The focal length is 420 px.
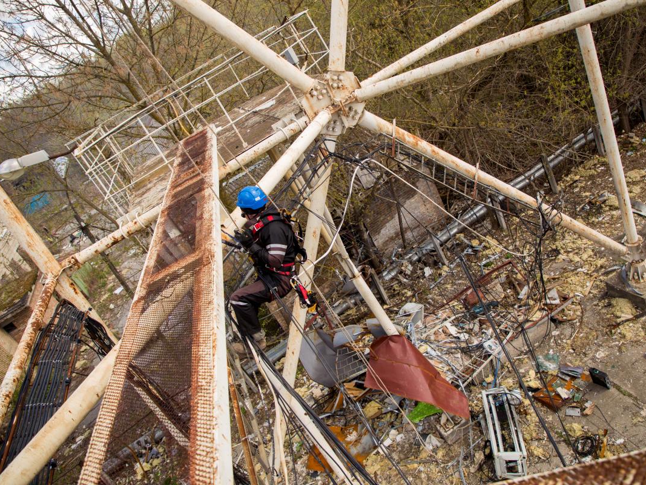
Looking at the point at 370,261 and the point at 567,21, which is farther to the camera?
the point at 370,261

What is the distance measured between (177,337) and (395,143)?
13.6 ft

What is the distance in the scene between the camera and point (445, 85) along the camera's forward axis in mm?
11206

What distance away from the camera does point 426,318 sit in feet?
29.4

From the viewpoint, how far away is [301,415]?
5.05 meters

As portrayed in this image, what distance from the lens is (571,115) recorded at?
36.7 ft

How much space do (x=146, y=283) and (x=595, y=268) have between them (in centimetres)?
857

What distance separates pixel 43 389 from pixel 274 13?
13354mm

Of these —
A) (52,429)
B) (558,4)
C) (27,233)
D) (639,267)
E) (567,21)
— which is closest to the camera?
(52,429)

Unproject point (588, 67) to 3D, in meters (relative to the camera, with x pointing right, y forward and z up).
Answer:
(3.68, 5.66, 2.42)

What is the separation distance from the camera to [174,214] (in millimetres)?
4074

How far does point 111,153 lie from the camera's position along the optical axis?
14.0 m

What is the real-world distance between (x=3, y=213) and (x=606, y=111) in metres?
7.91

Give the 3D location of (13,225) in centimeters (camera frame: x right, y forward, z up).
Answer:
(-364, 505, 20)

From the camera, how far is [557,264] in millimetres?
8898

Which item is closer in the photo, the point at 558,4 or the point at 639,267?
the point at 639,267

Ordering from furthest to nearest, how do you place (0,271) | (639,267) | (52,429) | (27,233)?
(0,271)
(639,267)
(27,233)
(52,429)

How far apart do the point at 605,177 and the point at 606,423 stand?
24.6 ft

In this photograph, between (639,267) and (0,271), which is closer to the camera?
(639,267)

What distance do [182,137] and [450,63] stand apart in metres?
9.25

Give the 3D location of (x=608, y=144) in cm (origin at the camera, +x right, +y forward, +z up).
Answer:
(428, 609, 146)

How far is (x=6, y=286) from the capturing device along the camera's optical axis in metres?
16.1

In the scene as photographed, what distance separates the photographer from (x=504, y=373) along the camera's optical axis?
716 cm
